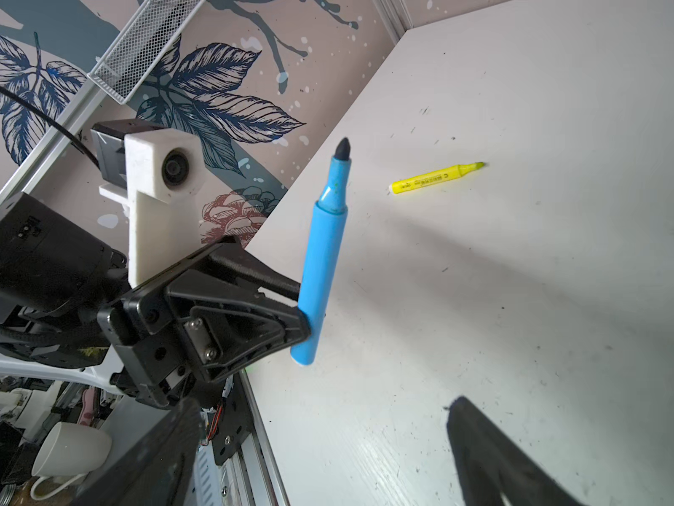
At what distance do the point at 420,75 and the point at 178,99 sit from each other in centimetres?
46.7

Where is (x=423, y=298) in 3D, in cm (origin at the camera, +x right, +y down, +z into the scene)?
(9.4, 4.6, 31.8)

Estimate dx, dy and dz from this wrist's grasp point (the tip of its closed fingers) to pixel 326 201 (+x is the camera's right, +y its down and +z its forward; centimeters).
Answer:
(0.1, -6.8, 2.0)

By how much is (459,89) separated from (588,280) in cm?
33.0

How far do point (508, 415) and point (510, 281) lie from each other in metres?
0.107

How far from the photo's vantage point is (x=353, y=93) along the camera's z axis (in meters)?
0.713

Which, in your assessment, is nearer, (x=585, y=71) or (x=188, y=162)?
(x=188, y=162)

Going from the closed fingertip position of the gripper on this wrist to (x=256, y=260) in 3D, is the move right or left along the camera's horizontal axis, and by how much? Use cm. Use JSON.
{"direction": "left", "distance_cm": 4.7}

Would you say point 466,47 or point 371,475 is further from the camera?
point 466,47

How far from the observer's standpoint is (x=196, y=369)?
0.558 ft

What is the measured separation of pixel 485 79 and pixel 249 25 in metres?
0.454

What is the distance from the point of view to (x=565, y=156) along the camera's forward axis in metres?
0.295

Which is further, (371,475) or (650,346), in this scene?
(371,475)

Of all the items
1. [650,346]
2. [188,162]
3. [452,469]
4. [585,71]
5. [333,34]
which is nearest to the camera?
[188,162]

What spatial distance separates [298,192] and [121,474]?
1.888 feet

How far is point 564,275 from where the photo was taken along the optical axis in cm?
24.9

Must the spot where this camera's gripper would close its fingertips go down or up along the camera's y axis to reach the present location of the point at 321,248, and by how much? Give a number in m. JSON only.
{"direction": "up", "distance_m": 0.051}

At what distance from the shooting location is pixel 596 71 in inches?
12.55

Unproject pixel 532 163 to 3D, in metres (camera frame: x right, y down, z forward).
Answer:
(0.210, -0.090, 0.314)

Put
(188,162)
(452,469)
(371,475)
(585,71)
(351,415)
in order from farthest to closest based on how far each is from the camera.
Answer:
(585,71), (351,415), (371,475), (452,469), (188,162)

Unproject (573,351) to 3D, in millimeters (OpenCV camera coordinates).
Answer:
(178, 69, 223)

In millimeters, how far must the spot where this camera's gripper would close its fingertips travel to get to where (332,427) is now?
252

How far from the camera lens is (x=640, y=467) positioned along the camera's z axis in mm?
181

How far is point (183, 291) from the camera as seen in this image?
150mm

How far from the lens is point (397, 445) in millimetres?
266

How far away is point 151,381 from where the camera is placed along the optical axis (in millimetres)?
156

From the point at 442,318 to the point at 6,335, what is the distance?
0.363m
